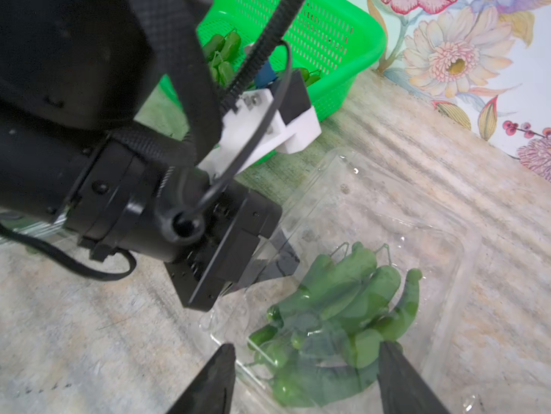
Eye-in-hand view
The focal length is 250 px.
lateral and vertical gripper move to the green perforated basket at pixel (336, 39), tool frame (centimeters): right by 4, up by 13
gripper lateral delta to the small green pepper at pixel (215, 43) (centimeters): left by 14
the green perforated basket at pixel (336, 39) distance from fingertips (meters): 0.39
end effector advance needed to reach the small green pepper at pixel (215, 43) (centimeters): 39
